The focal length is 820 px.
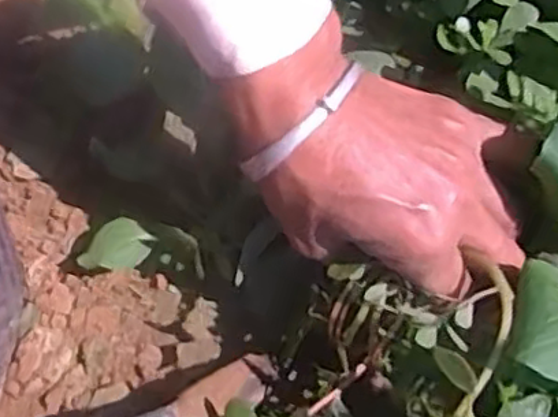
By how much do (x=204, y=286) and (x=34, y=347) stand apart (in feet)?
0.308

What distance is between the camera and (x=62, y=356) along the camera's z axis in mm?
403

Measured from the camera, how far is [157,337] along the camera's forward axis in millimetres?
431

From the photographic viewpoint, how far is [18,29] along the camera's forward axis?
526 millimetres

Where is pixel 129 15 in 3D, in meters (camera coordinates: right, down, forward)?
(-0.084, -0.109, 0.462)

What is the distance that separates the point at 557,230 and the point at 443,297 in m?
0.061

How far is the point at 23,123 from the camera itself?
1.542 feet

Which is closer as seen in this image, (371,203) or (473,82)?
(371,203)

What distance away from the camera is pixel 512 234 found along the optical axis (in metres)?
0.359

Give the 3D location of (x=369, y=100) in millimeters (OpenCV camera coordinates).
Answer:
(35, -43, 336)

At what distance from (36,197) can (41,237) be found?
0.026 m

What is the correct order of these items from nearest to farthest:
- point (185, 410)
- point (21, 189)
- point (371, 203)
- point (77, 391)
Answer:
point (371, 203), point (185, 410), point (77, 391), point (21, 189)

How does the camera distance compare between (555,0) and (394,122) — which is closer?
(394,122)

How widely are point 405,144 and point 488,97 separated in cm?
7.3

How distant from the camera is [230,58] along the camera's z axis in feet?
1.009

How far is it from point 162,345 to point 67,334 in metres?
0.050

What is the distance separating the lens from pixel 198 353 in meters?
0.416

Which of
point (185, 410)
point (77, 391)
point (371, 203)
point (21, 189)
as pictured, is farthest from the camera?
point (21, 189)

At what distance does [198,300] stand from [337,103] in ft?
0.514

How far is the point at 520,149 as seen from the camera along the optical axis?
0.367m

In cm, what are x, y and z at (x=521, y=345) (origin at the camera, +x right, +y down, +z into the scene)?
(8.7, 5.0, 30.9)

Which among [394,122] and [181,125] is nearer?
[394,122]

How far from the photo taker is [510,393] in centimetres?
32.2
